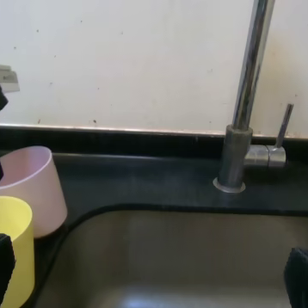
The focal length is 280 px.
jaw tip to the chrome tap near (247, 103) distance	12.2 in
